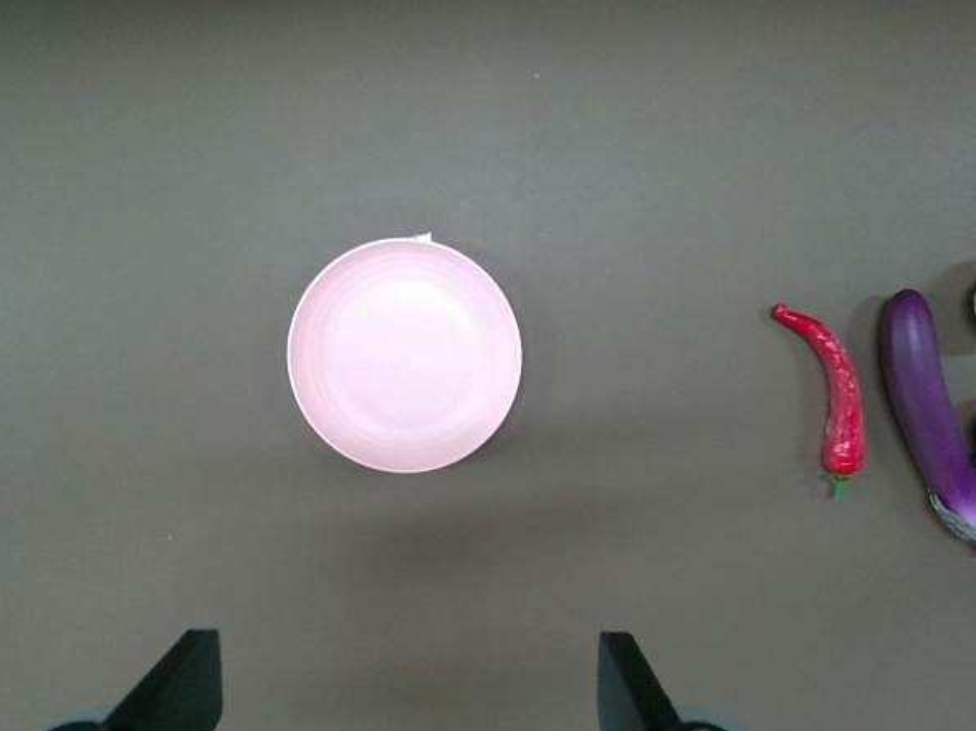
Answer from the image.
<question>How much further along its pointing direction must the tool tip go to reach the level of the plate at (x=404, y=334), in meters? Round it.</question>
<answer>0.39 m</answer>
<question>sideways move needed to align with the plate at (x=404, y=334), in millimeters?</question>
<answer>31 mm to the left</answer>
